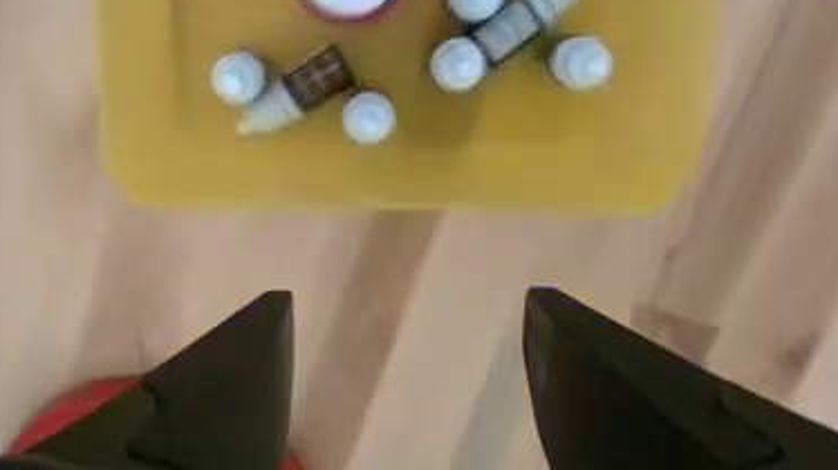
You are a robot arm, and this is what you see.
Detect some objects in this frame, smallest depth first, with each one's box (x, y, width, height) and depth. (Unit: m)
- small white-capped bottle: [547, 36, 67, 56], 0.237 m
- small white-capped bottle: [430, 38, 58, 56], 0.239 m
- small white-capped bottle: [211, 51, 56, 54], 0.239 m
- small white-capped bottle: [343, 90, 54, 55], 0.243 m
- small white-capped bottle: [238, 45, 121, 89], 0.261 m

